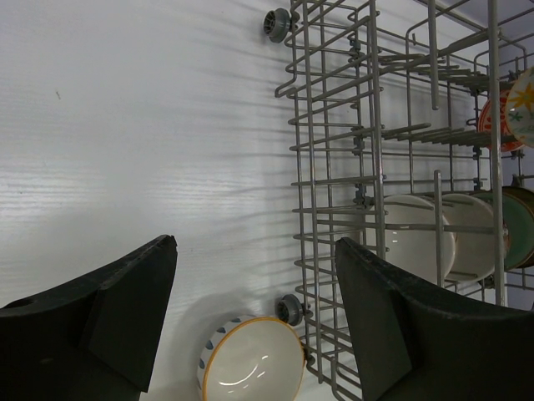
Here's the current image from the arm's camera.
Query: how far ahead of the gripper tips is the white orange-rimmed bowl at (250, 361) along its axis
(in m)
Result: 0.007m
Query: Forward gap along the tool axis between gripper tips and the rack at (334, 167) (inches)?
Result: 9.0in
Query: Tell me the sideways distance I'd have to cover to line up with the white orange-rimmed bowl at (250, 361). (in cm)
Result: left 1.4cm
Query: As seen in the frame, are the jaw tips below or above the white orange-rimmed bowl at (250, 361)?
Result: above
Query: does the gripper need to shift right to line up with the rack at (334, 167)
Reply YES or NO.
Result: YES
